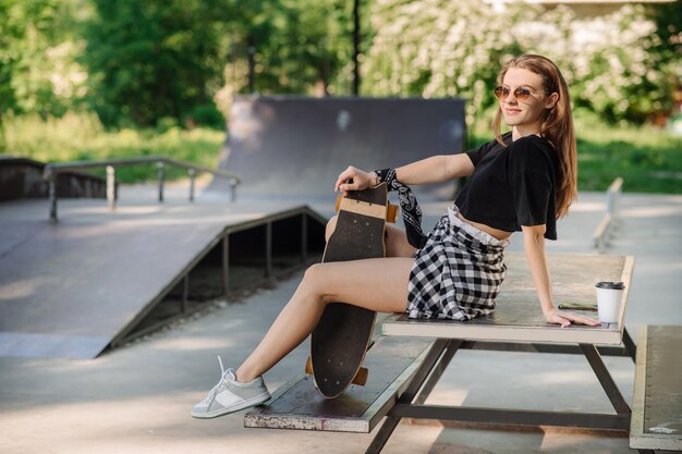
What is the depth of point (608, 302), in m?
3.746
